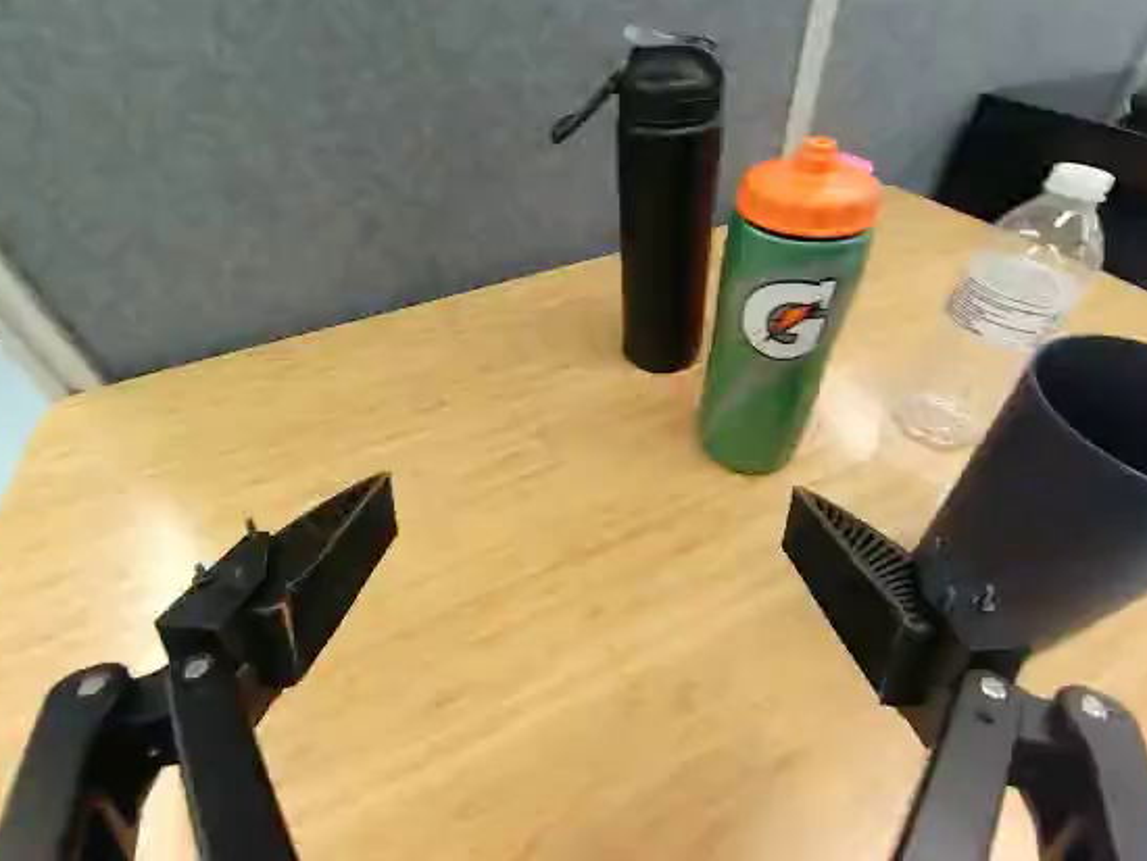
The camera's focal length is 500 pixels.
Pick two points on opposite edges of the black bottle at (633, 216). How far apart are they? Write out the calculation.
Real span ≈ 23.9 cm
Edges: (629, 356), (639, 46)
Apparent span = √((639 − 629)² + (356 − 46)²) = 310 px
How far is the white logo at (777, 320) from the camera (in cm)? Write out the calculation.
Real span ≈ 4.5 cm
Edges: (743, 320), (826, 320)
Apparent span = 826 − 743 = 83 px
Distance from the camera = focal length × real span ÷ apparent span = 500 × 4.5 ÷ 83 = 27.1 cm
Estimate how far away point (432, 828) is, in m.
0.225
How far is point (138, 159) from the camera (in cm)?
40.6
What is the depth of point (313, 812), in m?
0.231
